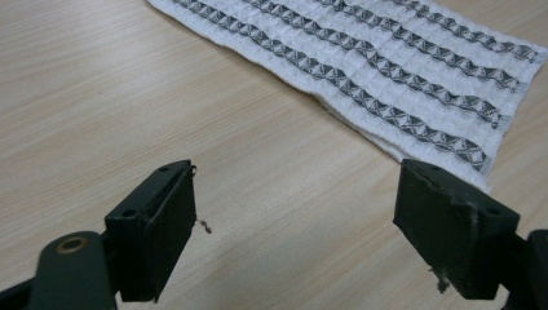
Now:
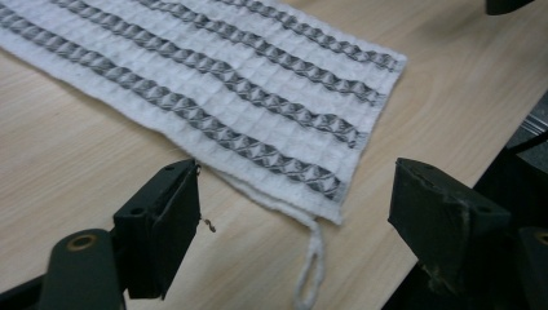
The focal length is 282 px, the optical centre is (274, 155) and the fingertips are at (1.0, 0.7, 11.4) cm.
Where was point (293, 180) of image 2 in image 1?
[442, 149]
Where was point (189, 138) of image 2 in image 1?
[342, 103]
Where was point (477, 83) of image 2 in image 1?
out of view
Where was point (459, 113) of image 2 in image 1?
out of view
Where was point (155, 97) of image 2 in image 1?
[306, 67]
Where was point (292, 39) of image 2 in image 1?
[426, 26]
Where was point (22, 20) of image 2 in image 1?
out of view
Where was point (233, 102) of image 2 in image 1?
[375, 78]
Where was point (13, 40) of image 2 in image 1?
[183, 12]
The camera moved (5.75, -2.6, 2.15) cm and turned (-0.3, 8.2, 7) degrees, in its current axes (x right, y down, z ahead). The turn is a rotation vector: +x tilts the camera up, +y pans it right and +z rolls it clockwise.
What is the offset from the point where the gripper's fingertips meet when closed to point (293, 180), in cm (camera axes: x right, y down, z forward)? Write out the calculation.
In image 1: (442, 149)
Lens distortion: small
Corrected for the turn = (442, 149) rotated by (0.3, -8.2, -7) degrees = (390, 131)
Disparity in x = 390 - 293 = 97 px
Pixels from centre = 390 - 274 = 116 px
Depth = (focal length * move right - pixels from centre * move ahead) / disparity = (282 * 5.75 - 116 * 2.15) / 97 = (1621.5 - 249.4) / 97 = 1372.1 / 97 = 14.1 cm
Right of the camera = (x - centre x) * depth / focal length = (293 - 274) * 14.1 / 282 = 0.9 cm
Down from the camera = (y - centre y) * depth / focal length = (180 - 155) * 14.1 / 282 = 1.2 cm
Offset = (right, down, depth) - fingertips = (0.9, 1.2, 14.1) - (1.0, 0.7, 11.4) = (-0.1, 0.5, 2.7) cm
Between the fingers? no
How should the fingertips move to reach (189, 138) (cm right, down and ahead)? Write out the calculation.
In image 1: (342, 103)
Lens distortion: small
Corrected for the turn = (342, 103) rotated by (0.3, -8.2, -7) degrees = (294, 97)
Disparity in x = 294 - 189 = 105 px
Pixels from centre = 294 - 274 = 20 px
Depth = (focal length * move right - pixels from centre * move ahead) / disparity = (282 * 5.75 - 20 * 2.15) / 105 = (1621.5 - 43) / 105 = 1578.5 / 105 = 15.0 cm
Right of the camera = (x - centre x) * depth / focal length = (189 - 274) * 15.0 / 282 = -4.5 cm
Down from the camera = (y - centre y) * depth / focal length = (138 - 155) * 15.0 / 282 = -0.9 cm
Offset = (right, down, depth) - fingertips = (-4.5, -0.9, 15.0) - (1.0, 0.7, 11.4) = (-5.5, -1.6, 3.6) cm
Between the fingers? no
